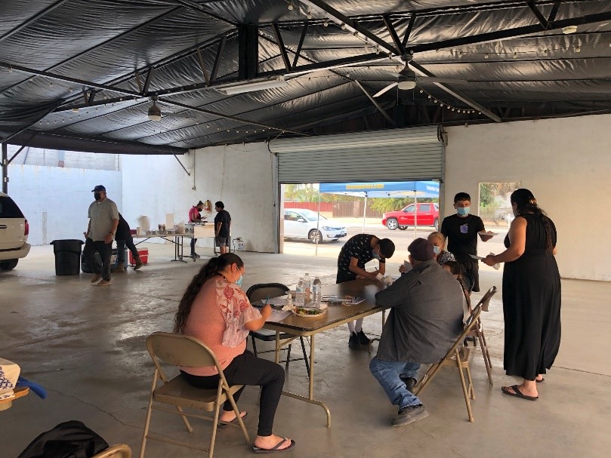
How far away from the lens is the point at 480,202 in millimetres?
10648

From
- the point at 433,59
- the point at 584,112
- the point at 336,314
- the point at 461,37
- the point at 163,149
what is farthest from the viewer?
the point at 163,149

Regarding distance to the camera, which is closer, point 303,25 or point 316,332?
point 316,332

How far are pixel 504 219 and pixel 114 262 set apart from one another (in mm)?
8046

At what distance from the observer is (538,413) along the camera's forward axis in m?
3.37

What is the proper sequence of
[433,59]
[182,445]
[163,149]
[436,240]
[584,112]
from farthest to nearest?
1. [163,149]
2. [584,112]
3. [433,59]
4. [436,240]
5. [182,445]

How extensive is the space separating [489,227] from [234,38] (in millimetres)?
5981

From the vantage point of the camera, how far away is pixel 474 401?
356cm

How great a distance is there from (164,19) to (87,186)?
1262 cm

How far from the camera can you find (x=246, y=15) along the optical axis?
608 cm

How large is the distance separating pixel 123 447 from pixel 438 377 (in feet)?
10.1

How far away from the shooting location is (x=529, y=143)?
992 cm

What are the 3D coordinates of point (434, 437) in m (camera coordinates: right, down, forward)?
(0.78, 1.26, 3.00)

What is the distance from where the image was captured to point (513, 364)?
3.63m

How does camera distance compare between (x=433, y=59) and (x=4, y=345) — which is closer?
(x=4, y=345)

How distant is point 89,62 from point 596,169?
888 cm

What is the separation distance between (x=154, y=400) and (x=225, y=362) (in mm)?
443

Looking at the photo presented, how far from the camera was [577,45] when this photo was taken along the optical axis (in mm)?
5445

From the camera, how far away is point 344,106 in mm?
11805

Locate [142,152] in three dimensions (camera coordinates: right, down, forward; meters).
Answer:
(-4.62, -2.18, 14.09)

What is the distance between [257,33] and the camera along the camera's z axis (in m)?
6.72

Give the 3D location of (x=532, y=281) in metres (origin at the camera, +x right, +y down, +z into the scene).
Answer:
(1.62, 0.38, 3.55)
